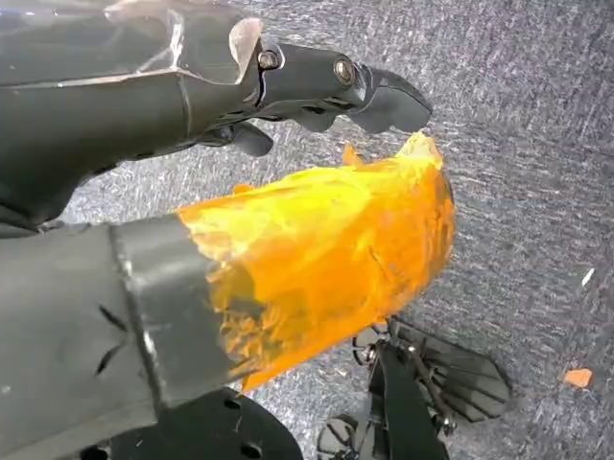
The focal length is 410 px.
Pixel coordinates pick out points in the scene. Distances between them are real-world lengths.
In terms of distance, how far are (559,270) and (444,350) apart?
6.98 inches

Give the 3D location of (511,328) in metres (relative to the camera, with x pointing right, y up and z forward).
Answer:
(0.262, -0.126, 0.509)

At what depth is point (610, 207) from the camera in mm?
458

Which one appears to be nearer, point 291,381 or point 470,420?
point 470,420

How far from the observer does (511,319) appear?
510mm

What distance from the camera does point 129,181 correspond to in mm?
962

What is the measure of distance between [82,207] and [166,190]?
1.047 feet

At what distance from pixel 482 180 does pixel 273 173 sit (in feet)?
1.136

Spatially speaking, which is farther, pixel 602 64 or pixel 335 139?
pixel 335 139

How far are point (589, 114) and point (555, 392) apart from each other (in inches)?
13.36

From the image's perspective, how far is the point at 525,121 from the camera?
20.20 inches

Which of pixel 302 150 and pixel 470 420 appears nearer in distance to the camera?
pixel 470 420

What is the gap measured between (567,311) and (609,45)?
0.322m

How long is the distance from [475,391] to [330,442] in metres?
0.244

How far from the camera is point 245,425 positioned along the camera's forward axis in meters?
0.168

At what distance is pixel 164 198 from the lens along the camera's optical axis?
890 millimetres

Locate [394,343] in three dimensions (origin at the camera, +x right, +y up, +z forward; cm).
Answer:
(12.3, -15.9, 56.8)

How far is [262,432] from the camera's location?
168 millimetres

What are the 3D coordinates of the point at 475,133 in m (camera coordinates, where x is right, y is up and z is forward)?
(0.229, 0.131, 0.547)

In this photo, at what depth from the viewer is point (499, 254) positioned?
20.53 inches

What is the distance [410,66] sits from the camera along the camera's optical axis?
0.601 meters
